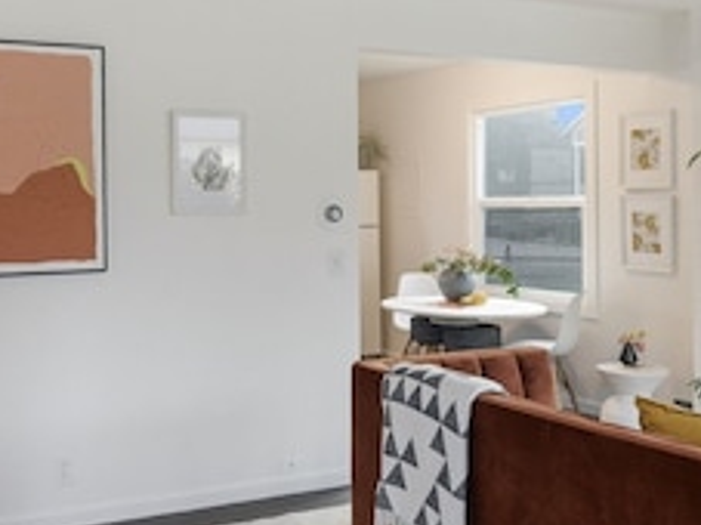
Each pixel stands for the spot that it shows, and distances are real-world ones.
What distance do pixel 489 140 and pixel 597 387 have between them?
6.51 feet

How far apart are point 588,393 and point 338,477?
2.34 metres

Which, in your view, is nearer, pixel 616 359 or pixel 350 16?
pixel 350 16

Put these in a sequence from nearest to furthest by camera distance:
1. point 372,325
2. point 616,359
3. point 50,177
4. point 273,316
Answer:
point 50,177 < point 273,316 < point 616,359 < point 372,325

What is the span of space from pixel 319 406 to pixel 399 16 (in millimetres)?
1965

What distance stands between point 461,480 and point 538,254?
4252mm

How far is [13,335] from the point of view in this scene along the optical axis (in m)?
3.65

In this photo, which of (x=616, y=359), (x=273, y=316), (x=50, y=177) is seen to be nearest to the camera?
(x=50, y=177)

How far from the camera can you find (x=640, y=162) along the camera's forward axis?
590 cm

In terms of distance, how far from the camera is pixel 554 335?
6.30 meters

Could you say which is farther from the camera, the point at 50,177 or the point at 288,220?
the point at 288,220

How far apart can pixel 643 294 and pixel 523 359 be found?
2.83 metres

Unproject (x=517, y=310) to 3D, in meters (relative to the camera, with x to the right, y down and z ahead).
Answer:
(0.93, 0.26, 5.51)

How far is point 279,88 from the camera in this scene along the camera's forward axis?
4.27 meters

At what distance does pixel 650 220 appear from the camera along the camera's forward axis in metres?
5.90

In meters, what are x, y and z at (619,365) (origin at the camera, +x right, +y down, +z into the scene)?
(1.54, 0.59, 5.71)

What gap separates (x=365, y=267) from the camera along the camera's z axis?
312 inches

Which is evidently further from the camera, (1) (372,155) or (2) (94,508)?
(1) (372,155)

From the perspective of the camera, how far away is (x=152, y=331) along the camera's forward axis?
3.99 metres

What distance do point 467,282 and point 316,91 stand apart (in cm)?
187

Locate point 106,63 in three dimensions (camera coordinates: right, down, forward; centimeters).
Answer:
(-105, -85, 379)

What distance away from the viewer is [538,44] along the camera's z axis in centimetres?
515

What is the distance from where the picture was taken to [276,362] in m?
4.36
